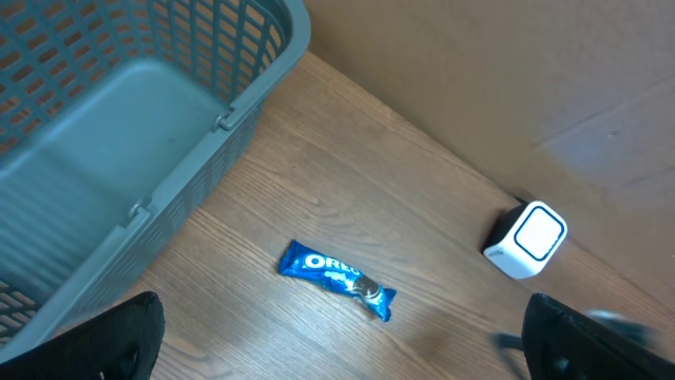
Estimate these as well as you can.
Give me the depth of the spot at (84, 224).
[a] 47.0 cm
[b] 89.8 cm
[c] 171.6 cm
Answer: [a]
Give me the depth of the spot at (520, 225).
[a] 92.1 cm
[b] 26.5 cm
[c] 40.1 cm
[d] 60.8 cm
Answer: [d]
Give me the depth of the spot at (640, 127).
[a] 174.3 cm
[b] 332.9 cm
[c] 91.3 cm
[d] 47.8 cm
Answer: [d]
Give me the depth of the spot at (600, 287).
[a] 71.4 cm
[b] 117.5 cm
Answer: [a]
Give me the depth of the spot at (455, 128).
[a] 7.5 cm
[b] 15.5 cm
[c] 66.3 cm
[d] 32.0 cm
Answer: [c]
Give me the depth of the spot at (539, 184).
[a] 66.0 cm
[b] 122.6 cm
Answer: [a]
